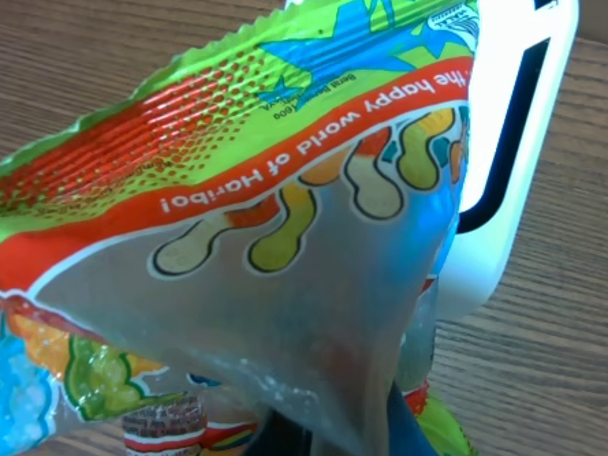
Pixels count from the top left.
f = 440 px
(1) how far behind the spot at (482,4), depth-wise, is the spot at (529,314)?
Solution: roughly 0.061 meters
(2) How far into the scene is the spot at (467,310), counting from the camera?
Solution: roughly 0.141 meters
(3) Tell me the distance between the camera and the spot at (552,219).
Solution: roughly 0.194 meters
